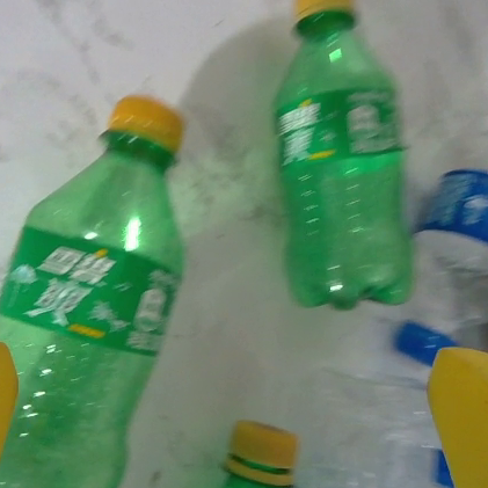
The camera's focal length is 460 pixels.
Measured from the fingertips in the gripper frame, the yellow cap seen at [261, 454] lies 0.7 in right, 4.1 in down and 2.0 in forward.
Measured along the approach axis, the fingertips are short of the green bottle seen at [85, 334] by 1.5 in.
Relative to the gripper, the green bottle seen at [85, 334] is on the left.
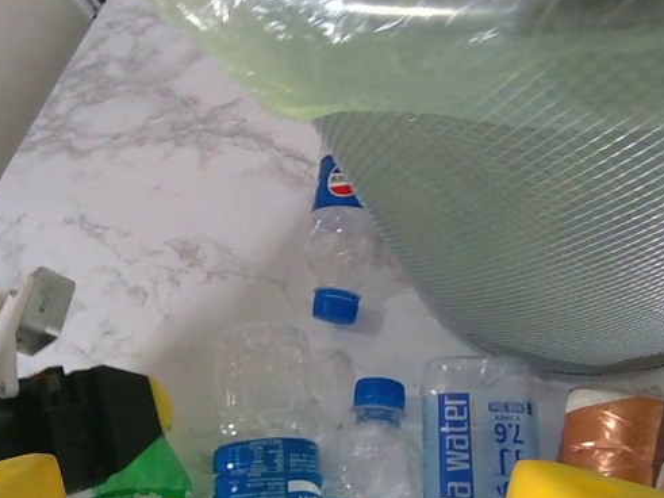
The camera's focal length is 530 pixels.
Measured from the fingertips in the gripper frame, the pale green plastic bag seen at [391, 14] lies 0.7 in right, 3.0 in up and 1.0 in forward.
